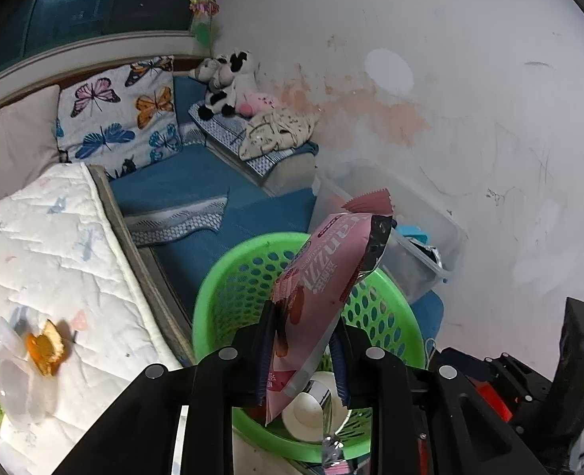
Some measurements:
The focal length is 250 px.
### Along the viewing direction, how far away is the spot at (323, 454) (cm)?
The spot at (323, 454) sits 13.6 cm from the camera.

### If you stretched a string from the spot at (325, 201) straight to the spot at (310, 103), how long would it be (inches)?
The distance of the spot at (325, 201) from the spot at (310, 103) is about 21.1 in.

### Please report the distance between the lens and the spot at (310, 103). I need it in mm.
From where the picture was taken, the spot at (310, 103) is about 913 mm away.

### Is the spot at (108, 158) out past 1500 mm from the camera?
no

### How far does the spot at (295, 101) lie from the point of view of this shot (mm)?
The range from the camera to the spot at (295, 101) is 955 mm.

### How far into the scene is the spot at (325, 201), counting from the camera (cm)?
The depth of the spot at (325, 201) is 64.5 cm.

